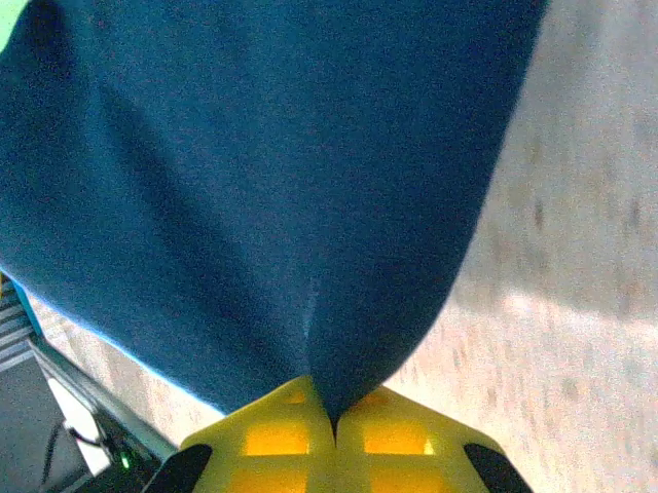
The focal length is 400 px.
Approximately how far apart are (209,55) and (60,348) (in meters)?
0.481

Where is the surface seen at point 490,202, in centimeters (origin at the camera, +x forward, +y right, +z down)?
(10.0, 4.0, -1.2)

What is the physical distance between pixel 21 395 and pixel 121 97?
0.634 meters

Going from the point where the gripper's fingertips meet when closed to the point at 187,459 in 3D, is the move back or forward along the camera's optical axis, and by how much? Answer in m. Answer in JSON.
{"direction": "back", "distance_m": 0.034}

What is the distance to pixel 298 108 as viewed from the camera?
0.116m

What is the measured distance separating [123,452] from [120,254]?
1.127 feet

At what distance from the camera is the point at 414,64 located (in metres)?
0.096

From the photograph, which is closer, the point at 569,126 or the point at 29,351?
the point at 569,126

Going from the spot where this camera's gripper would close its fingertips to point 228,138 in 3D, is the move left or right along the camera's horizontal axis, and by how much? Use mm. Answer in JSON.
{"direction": "left", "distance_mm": 35}

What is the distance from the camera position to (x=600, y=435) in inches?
4.12

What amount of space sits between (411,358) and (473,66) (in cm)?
9.1

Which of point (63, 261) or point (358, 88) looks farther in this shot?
point (63, 261)

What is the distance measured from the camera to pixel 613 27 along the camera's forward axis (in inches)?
2.91

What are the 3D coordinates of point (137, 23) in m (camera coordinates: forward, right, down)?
(0.139, -0.068, -0.080)

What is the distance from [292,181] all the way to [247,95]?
3.0 cm

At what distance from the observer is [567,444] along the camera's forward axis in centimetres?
11.2

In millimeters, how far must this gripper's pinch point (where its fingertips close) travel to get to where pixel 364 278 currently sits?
38

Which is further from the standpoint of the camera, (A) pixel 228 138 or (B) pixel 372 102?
(A) pixel 228 138

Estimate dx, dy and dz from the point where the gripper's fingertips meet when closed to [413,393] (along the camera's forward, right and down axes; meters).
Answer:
(0.048, 0.028, 0.016)

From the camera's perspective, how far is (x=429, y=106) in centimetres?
9.8

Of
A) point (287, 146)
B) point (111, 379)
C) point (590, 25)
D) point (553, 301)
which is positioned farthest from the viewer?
point (111, 379)

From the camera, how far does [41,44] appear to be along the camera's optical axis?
164 millimetres

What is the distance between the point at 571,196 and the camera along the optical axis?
0.290 ft

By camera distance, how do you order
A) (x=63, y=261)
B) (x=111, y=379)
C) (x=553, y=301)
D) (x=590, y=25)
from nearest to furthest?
(x=590, y=25) → (x=553, y=301) → (x=63, y=261) → (x=111, y=379)

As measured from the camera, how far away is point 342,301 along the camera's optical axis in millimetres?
122

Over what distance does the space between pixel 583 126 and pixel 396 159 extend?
4.3 cm

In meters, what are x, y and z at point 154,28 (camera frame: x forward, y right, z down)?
(0.136, -0.060, -0.076)
